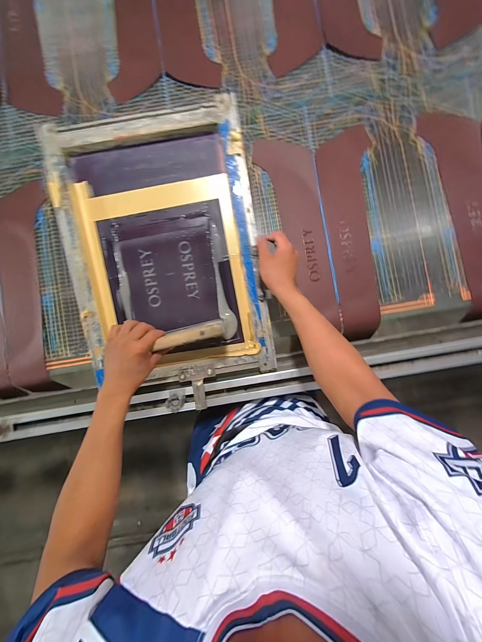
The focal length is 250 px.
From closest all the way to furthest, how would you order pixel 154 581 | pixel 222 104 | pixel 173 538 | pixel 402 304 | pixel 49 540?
pixel 154 581 → pixel 173 538 → pixel 49 540 → pixel 222 104 → pixel 402 304

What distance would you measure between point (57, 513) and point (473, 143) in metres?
1.037

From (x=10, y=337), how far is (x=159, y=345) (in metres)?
0.399

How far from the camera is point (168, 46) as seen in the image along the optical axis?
573 mm

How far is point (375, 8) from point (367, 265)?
2.000ft

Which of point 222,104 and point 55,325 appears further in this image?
point 55,325

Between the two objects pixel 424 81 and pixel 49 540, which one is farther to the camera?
pixel 424 81

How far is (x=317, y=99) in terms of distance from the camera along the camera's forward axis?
0.571 meters

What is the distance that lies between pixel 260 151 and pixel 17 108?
55.6cm

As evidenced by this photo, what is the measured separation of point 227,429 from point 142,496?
1.138 m

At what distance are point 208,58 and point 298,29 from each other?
21.9 centimetres

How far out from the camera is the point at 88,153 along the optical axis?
485 millimetres

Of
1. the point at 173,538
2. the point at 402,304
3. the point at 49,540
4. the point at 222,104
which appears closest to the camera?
the point at 173,538

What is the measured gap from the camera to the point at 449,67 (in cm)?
57.2

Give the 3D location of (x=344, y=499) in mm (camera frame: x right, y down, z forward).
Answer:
(91, 157, 217)

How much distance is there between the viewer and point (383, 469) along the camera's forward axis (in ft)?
0.755

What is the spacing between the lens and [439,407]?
1207 millimetres

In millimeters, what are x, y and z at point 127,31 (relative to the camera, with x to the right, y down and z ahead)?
(-260, -662, 563)

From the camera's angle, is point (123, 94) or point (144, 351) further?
point (123, 94)

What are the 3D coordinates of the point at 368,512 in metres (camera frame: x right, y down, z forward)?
(0.102, 0.154, 0.197)

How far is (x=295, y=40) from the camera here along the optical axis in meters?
0.571

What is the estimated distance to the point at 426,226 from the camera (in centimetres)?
56.3

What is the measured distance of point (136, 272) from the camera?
523 mm
